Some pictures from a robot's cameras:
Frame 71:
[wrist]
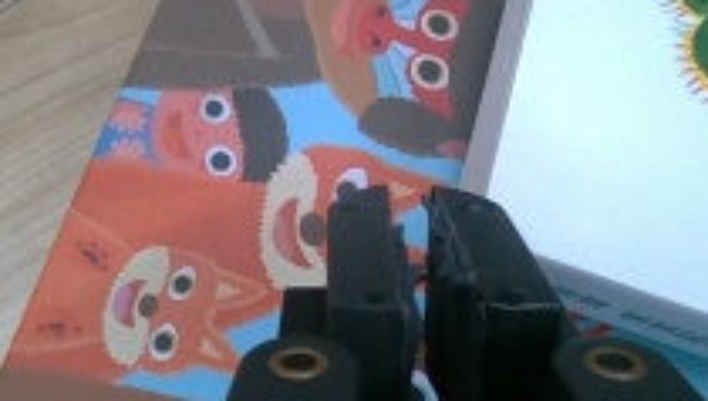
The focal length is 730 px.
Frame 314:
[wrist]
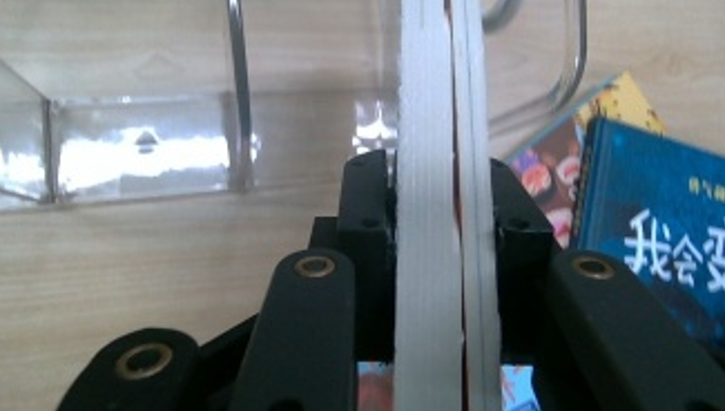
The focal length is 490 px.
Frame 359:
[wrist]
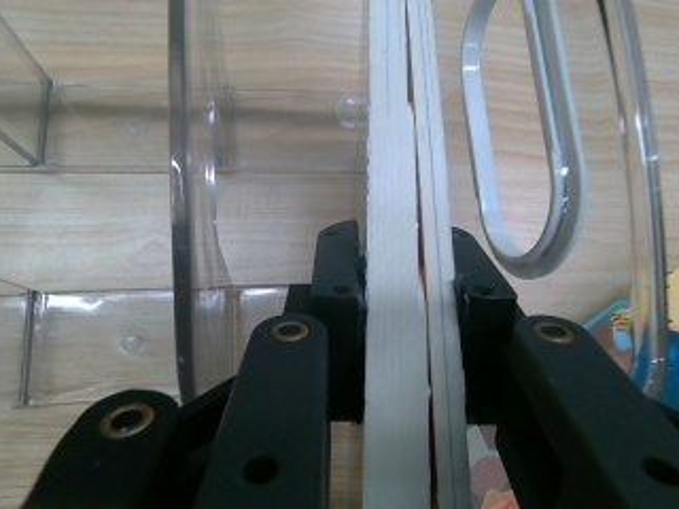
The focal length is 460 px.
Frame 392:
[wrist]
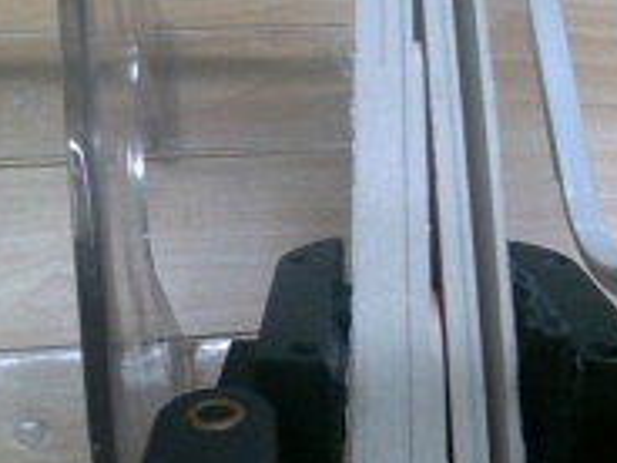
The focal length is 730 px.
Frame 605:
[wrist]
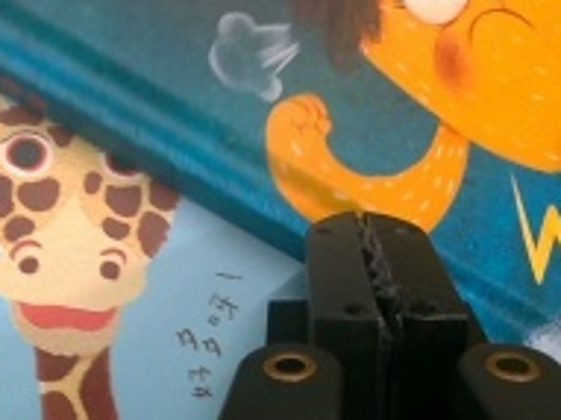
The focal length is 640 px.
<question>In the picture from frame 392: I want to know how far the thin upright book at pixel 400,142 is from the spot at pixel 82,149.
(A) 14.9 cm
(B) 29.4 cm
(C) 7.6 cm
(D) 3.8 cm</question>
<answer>D</answer>
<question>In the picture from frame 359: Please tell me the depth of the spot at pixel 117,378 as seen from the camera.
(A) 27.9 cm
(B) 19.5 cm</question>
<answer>B</answer>
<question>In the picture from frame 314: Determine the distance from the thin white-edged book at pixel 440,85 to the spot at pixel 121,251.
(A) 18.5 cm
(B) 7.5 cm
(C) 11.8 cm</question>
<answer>A</answer>
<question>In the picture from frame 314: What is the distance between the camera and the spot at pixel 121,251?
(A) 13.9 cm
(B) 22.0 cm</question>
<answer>B</answer>
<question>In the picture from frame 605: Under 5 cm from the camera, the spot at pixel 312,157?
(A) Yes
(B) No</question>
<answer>B</answer>
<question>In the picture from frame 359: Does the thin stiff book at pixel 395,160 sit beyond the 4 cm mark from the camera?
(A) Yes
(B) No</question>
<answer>A</answer>
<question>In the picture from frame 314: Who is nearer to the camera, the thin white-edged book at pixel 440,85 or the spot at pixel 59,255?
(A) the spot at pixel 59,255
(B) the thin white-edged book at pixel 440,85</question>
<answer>B</answer>
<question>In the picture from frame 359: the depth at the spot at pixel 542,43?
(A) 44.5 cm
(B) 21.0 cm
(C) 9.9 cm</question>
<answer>C</answer>
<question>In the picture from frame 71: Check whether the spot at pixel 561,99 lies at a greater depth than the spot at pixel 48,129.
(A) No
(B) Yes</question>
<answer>A</answer>
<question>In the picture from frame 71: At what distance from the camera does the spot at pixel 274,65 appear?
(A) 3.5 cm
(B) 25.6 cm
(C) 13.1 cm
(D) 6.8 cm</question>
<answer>C</answer>
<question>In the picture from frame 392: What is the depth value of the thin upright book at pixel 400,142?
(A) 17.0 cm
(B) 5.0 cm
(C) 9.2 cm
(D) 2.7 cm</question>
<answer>C</answer>
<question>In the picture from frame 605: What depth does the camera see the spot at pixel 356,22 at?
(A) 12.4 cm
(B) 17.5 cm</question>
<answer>A</answer>
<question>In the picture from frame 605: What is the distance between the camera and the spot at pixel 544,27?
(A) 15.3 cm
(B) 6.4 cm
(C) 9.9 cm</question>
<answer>A</answer>
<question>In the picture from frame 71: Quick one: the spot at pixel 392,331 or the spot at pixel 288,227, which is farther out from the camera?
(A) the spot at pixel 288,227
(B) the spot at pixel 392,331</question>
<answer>A</answer>
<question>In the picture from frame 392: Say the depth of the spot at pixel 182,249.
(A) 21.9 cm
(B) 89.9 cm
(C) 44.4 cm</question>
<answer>A</answer>
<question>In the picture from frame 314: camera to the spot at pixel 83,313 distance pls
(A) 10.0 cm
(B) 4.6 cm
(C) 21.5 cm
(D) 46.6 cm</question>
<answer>C</answer>
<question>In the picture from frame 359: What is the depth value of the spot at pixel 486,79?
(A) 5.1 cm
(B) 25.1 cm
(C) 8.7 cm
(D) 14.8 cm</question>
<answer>B</answer>
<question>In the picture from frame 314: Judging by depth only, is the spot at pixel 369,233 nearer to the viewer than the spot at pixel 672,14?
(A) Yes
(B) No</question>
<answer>A</answer>
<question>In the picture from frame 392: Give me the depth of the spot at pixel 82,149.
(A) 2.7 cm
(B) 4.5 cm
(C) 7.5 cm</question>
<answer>C</answer>
